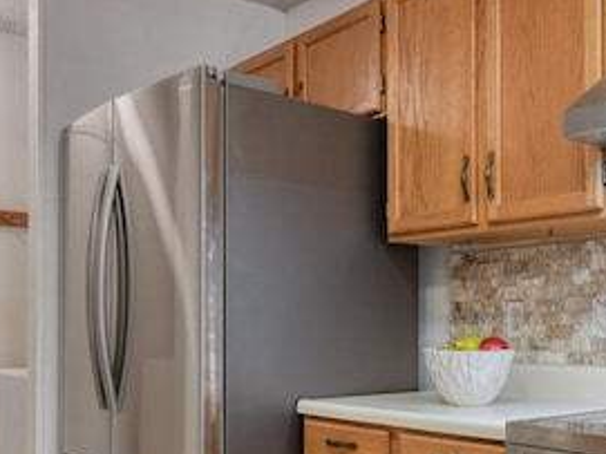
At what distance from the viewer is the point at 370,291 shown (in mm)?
2474

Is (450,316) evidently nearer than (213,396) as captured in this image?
No

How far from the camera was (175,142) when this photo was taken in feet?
7.31

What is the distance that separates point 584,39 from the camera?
1.96m

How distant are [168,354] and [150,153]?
58 centimetres

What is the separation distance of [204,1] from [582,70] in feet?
6.13

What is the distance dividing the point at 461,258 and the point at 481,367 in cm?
61

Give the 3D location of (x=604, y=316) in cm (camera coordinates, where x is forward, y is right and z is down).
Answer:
(218, 85, 25)

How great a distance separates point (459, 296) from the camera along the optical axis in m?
2.62

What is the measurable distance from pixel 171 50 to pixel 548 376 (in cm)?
195

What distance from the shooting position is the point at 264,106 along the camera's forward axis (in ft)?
7.45

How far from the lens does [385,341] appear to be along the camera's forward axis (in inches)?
98.5

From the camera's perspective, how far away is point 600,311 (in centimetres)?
220

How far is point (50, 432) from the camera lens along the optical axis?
278cm

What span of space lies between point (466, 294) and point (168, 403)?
105 cm

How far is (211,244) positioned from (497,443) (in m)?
0.91

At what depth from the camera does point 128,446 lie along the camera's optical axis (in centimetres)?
229

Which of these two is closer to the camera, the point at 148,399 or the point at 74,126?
the point at 148,399

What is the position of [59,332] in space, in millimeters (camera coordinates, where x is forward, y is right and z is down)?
(2822, -861, 379)

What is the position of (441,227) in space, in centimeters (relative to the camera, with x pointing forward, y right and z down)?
(230, 40, 0)

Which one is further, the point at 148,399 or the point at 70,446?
the point at 70,446
